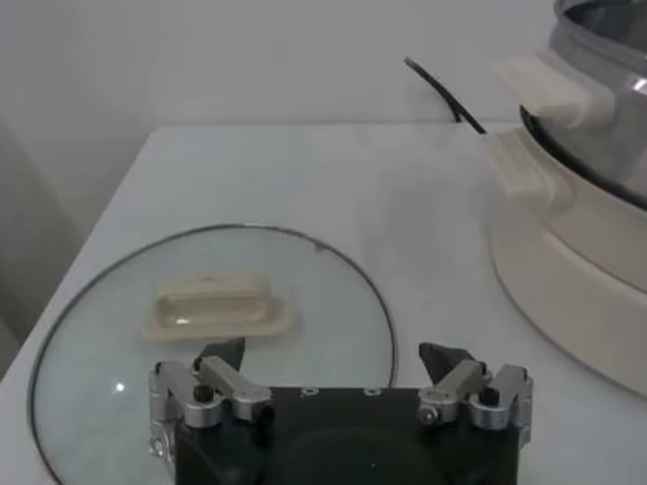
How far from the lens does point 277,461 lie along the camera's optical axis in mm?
128

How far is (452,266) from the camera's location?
428 mm

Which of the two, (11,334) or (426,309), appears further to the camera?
(11,334)

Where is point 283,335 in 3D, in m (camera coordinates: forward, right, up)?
(0.355, -0.033, -0.076)

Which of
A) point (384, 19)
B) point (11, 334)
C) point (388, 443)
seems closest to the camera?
point (388, 443)

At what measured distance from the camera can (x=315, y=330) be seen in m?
0.360

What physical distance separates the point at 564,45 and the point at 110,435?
0.402m

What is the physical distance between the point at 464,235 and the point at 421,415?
338 mm

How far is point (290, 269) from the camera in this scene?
0.411 meters

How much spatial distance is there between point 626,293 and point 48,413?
40.7 cm

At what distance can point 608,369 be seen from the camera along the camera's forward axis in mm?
323

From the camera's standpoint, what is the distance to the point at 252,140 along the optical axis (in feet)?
1.976

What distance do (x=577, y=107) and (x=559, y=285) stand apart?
0.450ft

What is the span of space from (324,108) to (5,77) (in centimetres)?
43.6

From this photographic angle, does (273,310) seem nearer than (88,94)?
Yes

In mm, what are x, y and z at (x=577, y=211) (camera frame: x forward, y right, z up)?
(295, 171, 21)

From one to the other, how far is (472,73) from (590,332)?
1.375 ft

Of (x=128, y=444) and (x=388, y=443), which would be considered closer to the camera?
(x=388, y=443)

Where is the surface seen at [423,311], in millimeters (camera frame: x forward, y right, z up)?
(385, 88, -61)

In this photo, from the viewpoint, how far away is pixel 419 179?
0.539 metres

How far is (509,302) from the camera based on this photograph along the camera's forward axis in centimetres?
39.5

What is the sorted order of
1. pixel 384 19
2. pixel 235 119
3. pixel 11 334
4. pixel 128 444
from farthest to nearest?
1. pixel 11 334
2. pixel 235 119
3. pixel 384 19
4. pixel 128 444

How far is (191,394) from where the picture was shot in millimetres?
151
